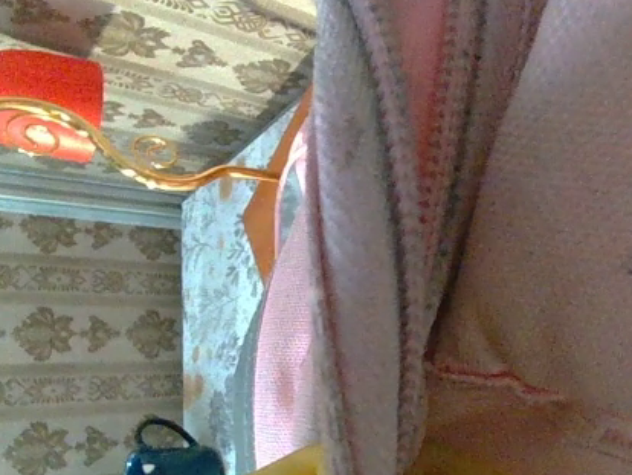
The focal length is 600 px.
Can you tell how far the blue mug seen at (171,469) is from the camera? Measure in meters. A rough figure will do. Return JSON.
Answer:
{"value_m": 0.62}
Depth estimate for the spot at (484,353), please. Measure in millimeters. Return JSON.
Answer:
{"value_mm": 80}
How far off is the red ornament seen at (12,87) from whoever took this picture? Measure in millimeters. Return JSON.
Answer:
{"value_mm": 444}
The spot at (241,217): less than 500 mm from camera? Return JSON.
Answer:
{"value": false}
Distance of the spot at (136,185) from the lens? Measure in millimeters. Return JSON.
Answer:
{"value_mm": 846}
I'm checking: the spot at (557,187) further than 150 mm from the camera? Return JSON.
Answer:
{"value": false}
